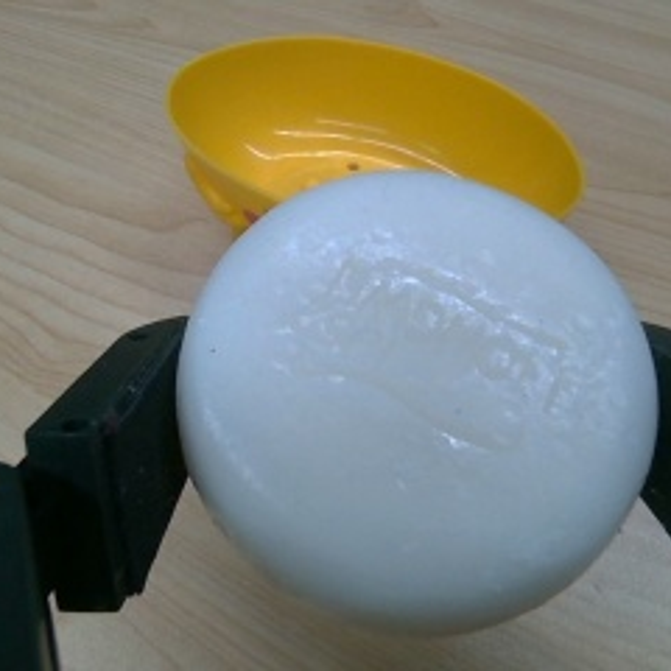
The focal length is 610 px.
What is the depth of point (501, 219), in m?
0.08
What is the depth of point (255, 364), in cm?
7.6
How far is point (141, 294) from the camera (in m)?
0.21
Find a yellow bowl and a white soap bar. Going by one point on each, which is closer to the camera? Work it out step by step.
Yellow bowl: at (300, 110), depth: about 21.2 cm
White soap bar: at (420, 384), depth: about 7.4 cm
Comparison: 7.4 < 21.2
Answer: white soap bar
